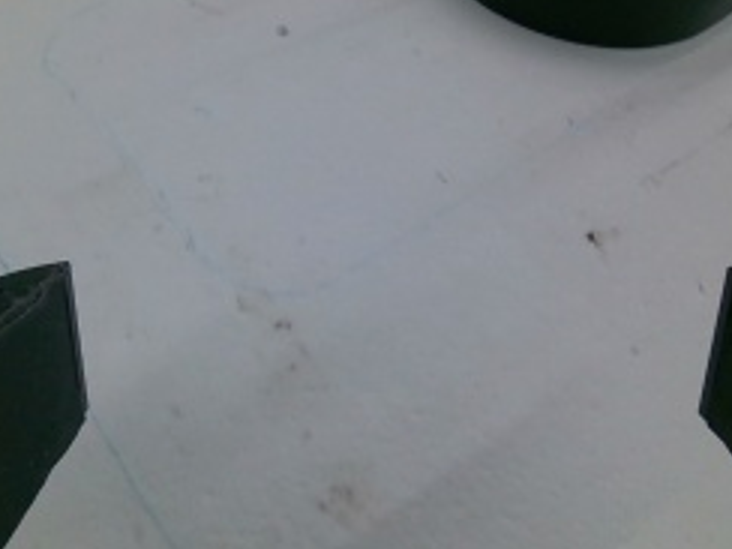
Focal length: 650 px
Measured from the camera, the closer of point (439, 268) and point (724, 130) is point (439, 268).
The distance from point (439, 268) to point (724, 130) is 14.6 cm.
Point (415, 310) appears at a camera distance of 20.9 cm.
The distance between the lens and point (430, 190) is 23.8 cm.
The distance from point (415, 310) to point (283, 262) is 4.6 cm.
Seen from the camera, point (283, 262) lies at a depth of 21.3 cm.
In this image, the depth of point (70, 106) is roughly 24.1 cm.
